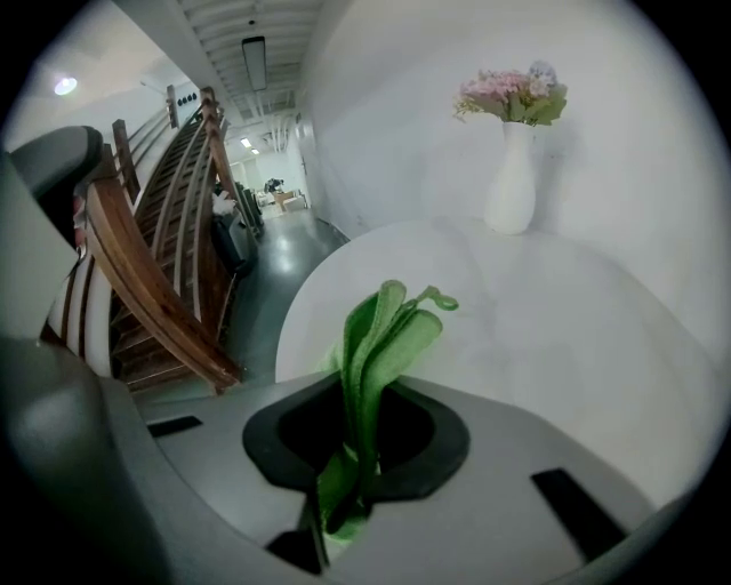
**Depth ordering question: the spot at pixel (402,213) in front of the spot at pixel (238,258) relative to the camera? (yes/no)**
Yes

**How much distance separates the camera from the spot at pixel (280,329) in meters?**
About 1.168 metres

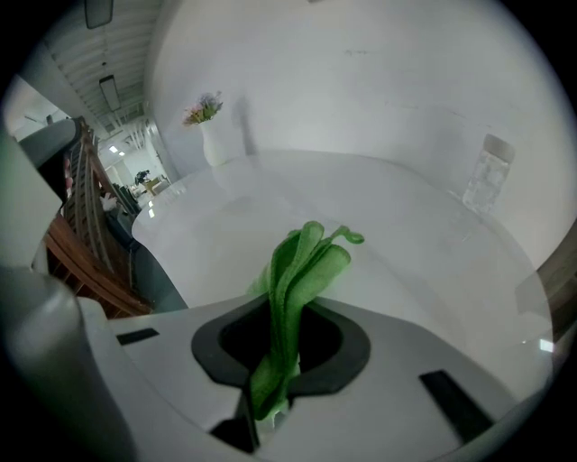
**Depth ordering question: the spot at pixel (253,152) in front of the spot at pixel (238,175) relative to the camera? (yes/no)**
No

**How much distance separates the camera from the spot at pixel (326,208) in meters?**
About 0.215 metres

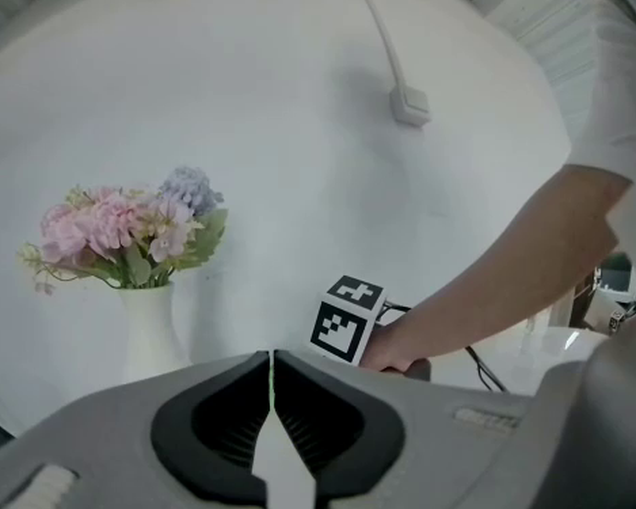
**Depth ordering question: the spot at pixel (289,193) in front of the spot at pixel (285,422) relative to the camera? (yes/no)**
No

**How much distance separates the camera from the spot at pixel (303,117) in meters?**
About 0.392 metres

